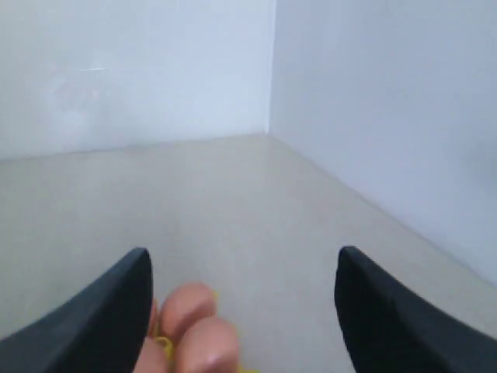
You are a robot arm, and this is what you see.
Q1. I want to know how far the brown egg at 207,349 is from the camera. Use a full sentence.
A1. The brown egg at 207,349 lies at roughly 0.251m from the camera.

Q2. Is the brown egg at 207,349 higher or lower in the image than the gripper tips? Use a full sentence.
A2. The brown egg at 207,349 is lower in the image.

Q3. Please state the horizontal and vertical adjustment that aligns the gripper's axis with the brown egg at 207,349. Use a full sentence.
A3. The end effector points straight at the brown egg at 207,349 after shifting 0.024m to the left and 0.125m down.

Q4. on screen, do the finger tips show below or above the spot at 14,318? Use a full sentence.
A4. In the shot, the finger tips are above the spot at 14,318.

